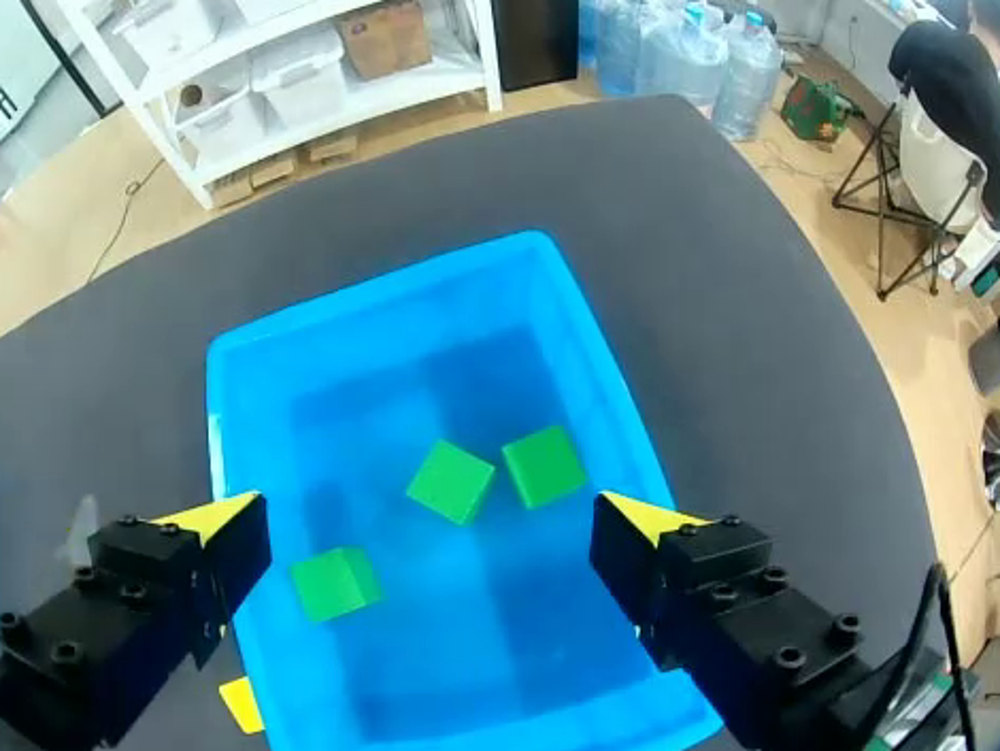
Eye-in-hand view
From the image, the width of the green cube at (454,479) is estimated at 3 cm.
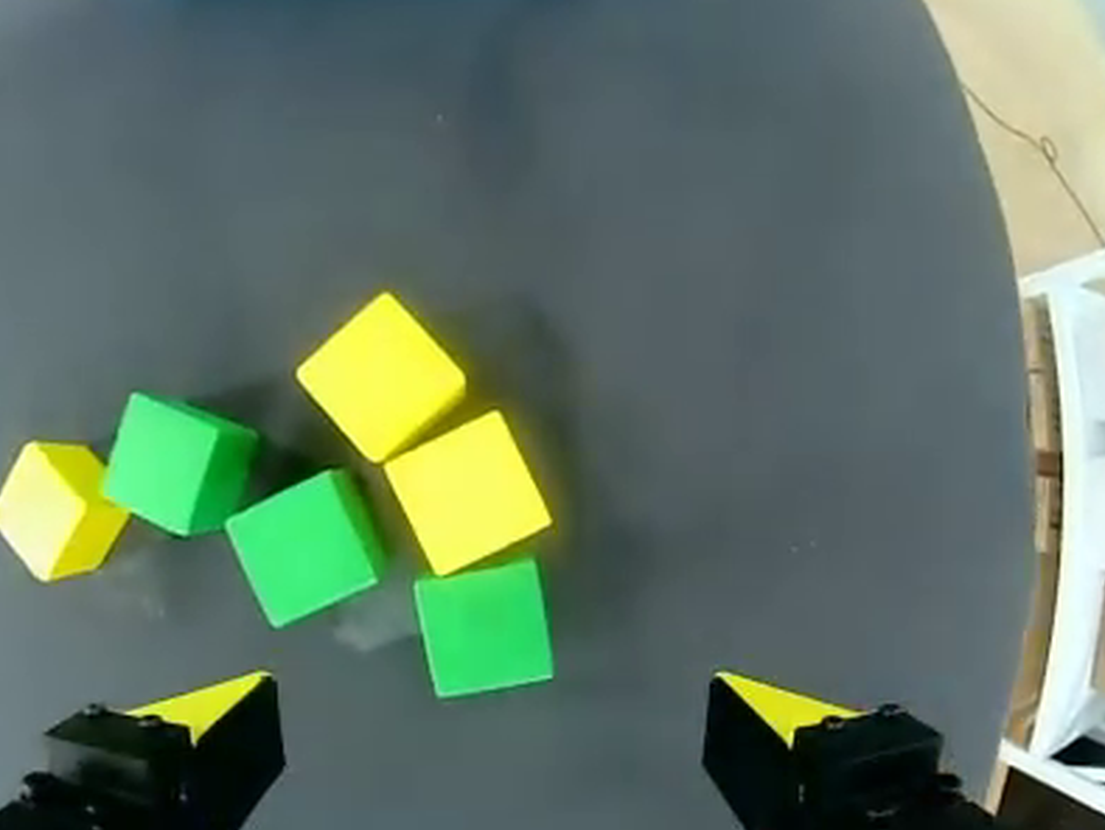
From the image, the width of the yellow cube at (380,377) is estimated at 3 cm.
